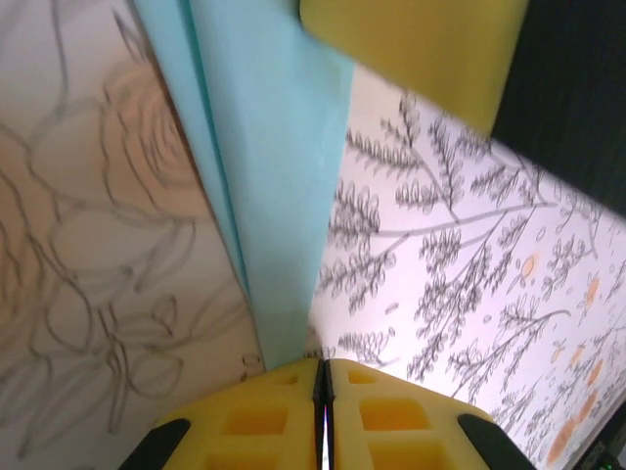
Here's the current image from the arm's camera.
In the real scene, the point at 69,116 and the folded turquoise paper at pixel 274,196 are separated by three centimetres, point to point.
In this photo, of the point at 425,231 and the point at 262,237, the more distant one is the point at 425,231.
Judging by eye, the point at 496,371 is sixteen centimetres from the camera.
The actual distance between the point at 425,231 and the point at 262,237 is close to five centimetres.
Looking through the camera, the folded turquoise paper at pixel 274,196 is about seven centimetres away.
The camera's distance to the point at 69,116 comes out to five centimetres.
